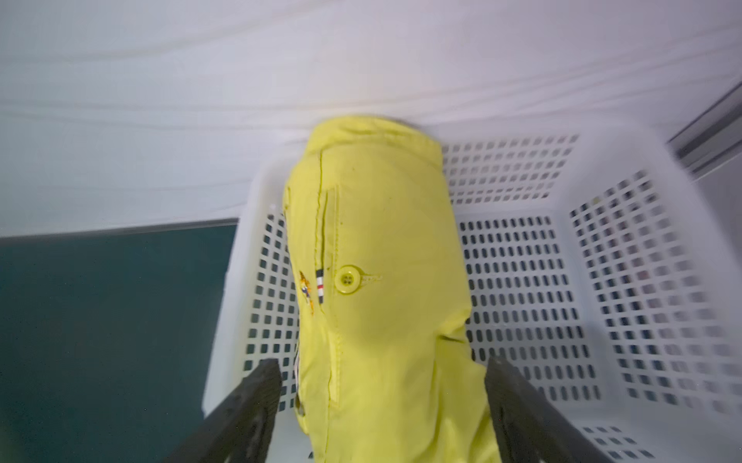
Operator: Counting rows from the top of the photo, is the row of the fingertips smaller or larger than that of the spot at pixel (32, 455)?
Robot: Smaller.
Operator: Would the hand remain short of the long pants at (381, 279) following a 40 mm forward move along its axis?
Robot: Yes.
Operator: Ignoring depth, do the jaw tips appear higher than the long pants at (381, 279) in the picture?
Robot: No.
